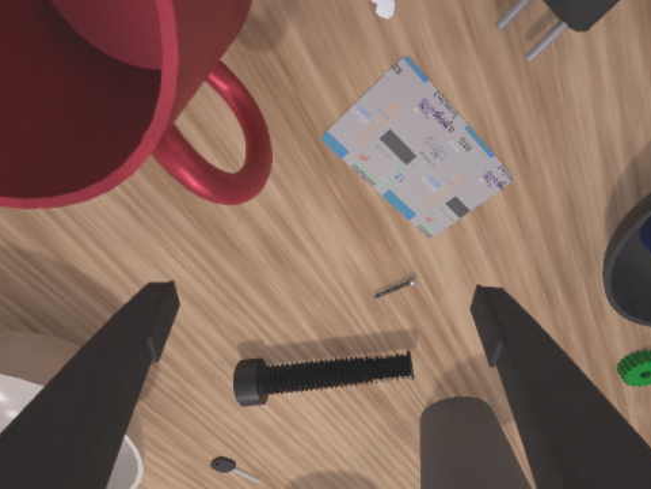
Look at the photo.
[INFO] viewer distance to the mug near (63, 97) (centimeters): 15.5
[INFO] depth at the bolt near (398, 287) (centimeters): 27.0
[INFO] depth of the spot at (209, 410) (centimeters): 35.7
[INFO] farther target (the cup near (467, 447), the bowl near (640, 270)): cup
